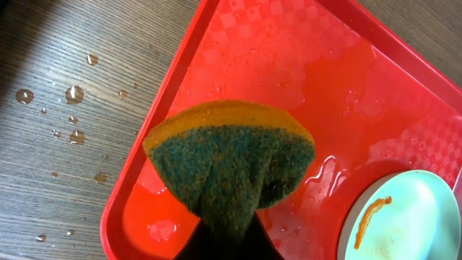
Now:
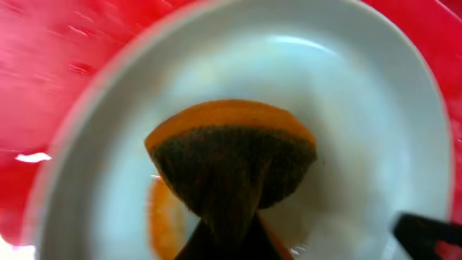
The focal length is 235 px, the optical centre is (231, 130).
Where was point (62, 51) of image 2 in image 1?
[254, 76]
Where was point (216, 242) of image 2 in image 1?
on the gripper
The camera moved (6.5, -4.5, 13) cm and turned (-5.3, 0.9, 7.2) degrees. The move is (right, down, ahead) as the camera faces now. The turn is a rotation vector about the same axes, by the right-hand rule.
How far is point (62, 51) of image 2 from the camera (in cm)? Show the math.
Match in image 1: (254, 76)
Lens distortion: small
With the camera's turn undone = (254, 76) rotated by (5.3, -0.9, -7.2) degrees = (242, 50)
Parallax in x = 242 − 62 = 180 px
Pixels from centre = 242 − 231 = 11 px
Depth = (focal length × move right − pixels from centre × move ahead) ÷ parallax = (235 × 6.5 − 11 × 13) ÷ 180 = (1527.5 − 143) ÷ 180 = 1384.5 ÷ 180 = 7.7 cm
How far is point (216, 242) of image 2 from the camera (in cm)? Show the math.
Match in image 1: it moves with the camera, so can't triangulate
Depth ≈ 6.4 cm
